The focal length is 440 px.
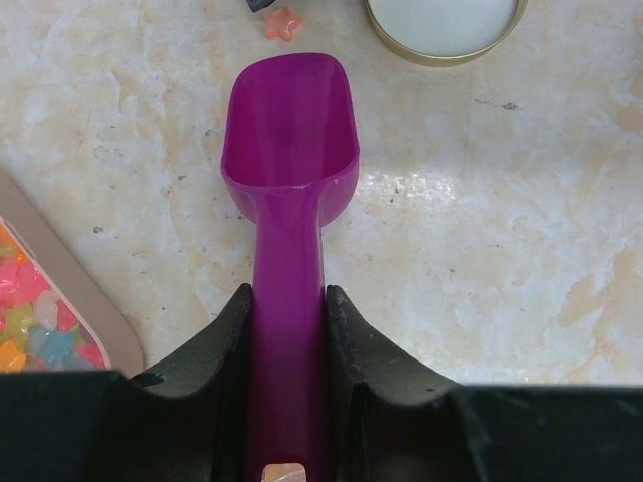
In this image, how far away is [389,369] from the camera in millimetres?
83

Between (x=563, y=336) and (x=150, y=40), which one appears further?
(x=150, y=40)

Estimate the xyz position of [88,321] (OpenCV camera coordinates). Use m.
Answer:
(-0.107, 0.037, 0.192)

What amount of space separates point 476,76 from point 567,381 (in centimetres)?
16.4

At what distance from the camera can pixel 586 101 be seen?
23.7 centimetres

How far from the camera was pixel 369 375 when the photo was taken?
0.263 ft

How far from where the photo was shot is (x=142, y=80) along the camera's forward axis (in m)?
0.25

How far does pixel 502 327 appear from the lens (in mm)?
227

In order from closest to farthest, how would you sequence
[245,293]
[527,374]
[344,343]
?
[344,343] → [245,293] → [527,374]

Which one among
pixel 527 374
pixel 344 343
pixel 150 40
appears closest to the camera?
pixel 344 343

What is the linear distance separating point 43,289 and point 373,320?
0.18 m

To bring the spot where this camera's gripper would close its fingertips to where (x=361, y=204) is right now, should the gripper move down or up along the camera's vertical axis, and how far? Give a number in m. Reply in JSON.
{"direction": "up", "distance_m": 0.039}

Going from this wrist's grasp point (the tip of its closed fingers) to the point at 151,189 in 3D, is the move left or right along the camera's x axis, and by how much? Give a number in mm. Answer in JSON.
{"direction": "left", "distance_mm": 86}

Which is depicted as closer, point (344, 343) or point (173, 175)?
point (344, 343)

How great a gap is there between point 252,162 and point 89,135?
0.12 m

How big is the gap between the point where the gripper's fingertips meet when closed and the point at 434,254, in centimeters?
10.8

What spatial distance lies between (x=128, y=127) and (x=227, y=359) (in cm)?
20.6

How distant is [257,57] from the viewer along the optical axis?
9.65 inches

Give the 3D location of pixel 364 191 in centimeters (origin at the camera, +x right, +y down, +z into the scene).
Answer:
(2.2, -2.7, 23.6)

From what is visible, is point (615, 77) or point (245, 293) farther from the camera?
point (615, 77)

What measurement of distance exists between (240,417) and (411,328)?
0.15m

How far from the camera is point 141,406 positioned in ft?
0.13

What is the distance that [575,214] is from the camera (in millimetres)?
231

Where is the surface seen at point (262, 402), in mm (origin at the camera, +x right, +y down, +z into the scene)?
(-15, 40, 107)

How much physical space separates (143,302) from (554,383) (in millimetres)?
218

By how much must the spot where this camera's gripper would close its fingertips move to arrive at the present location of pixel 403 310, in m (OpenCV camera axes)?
(0.052, 0.017, 0.080)

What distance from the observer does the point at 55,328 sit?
8.59 inches
